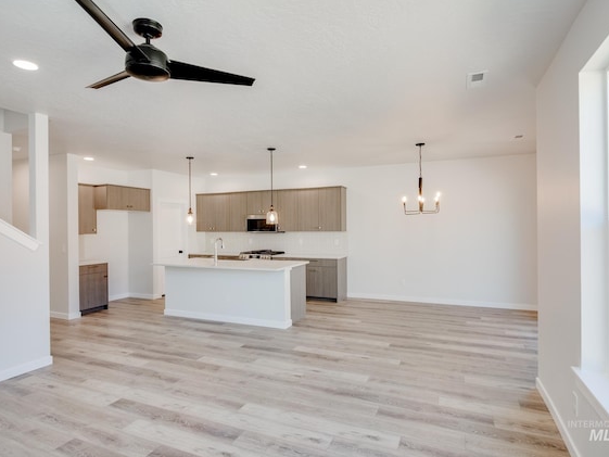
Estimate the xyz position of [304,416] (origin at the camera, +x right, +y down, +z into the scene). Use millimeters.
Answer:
(-2, 1441, 2662)

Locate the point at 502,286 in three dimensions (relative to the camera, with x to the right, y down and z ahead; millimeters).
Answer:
(3452, 1007, 6111)

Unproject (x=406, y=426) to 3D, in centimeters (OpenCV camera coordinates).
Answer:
(74, 143, 252)

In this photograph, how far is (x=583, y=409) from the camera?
6.57ft

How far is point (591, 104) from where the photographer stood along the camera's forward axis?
204cm

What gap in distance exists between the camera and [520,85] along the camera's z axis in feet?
10.0

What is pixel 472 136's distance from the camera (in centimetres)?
472

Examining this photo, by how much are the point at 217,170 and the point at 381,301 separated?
4366 mm

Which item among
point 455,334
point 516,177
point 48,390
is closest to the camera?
point 48,390

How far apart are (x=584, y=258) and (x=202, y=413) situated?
2829 millimetres

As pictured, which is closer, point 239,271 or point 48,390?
point 48,390

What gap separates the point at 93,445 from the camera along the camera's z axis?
232 cm

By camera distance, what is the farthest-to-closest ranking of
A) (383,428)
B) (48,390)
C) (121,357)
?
1. (121,357)
2. (48,390)
3. (383,428)

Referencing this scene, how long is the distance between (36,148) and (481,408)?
4.99m

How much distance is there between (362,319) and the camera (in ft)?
17.8

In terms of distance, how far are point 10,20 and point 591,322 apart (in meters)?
3.88

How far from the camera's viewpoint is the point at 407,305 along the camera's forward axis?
6.34 metres

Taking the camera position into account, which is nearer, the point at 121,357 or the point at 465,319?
the point at 121,357

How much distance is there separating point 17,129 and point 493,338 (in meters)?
6.26

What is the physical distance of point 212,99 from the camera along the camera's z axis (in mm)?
3359

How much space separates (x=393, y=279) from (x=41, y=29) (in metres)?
6.17

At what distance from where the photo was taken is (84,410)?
275 centimetres

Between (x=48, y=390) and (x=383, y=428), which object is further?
(x=48, y=390)
